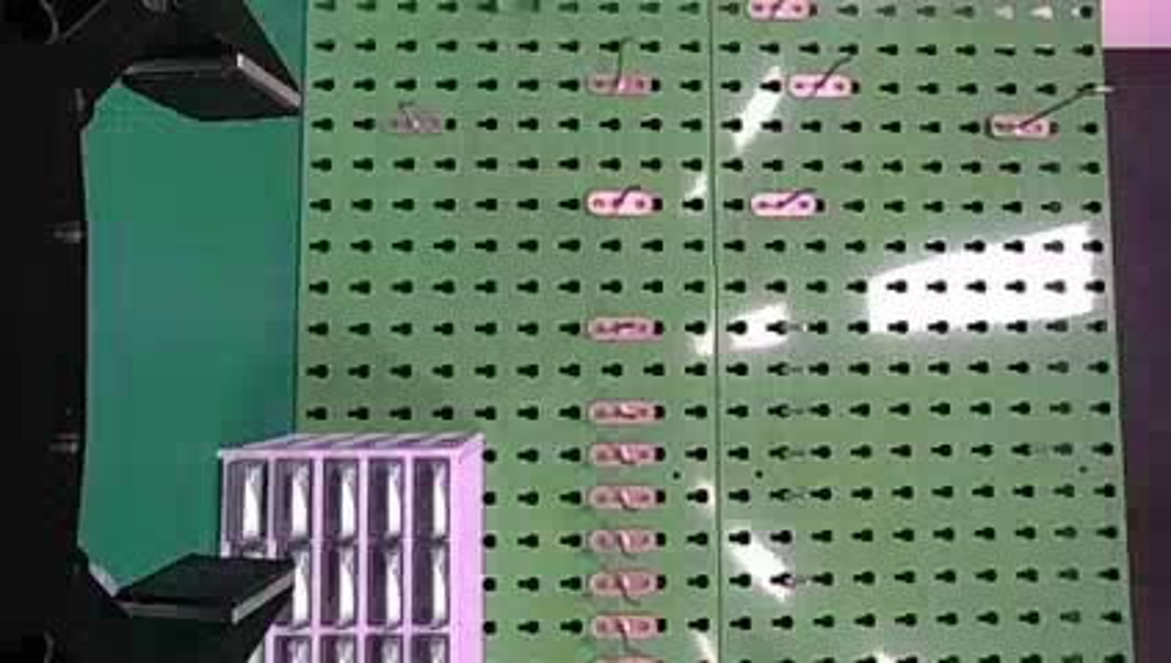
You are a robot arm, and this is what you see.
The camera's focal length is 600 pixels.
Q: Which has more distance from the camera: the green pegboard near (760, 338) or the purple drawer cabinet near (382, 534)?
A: the green pegboard
